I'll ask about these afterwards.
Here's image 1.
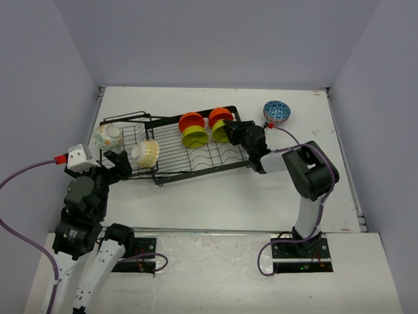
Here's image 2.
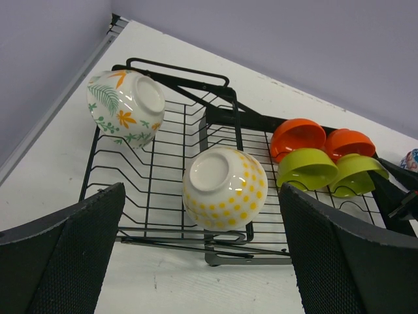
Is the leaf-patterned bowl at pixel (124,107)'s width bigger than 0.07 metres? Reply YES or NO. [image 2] YES
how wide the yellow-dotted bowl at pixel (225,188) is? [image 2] 0.100 metres
